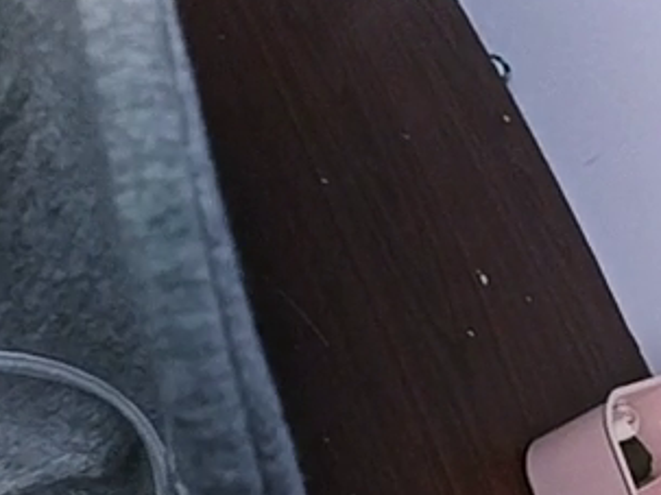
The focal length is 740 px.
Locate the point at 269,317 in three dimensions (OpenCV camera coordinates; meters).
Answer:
(-0.034, 0.039, 0.412)

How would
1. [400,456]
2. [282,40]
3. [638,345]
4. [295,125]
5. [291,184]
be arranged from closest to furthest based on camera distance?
[400,456] < [291,184] < [295,125] < [282,40] < [638,345]

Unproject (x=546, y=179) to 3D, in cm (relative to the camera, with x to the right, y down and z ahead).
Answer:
(20.1, -6.6, 67.3)

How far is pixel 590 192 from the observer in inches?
26.54

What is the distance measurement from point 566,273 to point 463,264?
0.13 metres

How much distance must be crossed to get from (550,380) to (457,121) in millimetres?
239

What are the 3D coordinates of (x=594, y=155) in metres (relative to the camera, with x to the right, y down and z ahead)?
(0.248, -0.091, 0.670)

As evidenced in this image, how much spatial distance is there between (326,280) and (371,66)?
0.23 metres

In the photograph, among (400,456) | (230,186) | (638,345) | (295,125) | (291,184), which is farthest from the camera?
(638,345)

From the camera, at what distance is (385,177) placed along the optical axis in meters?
0.53

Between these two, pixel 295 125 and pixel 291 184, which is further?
pixel 295 125

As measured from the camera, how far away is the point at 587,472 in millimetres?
414

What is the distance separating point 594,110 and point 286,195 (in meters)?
0.36

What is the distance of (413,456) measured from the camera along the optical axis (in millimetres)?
418

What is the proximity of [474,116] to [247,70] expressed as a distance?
235mm

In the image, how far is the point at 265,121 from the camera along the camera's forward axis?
493 mm

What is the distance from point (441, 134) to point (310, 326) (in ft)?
0.82

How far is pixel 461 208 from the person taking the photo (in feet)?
1.87

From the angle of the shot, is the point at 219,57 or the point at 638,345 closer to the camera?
the point at 219,57

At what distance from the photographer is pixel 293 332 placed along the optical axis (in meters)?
0.42

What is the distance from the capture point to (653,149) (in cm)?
62.4

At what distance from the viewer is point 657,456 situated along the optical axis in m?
0.48
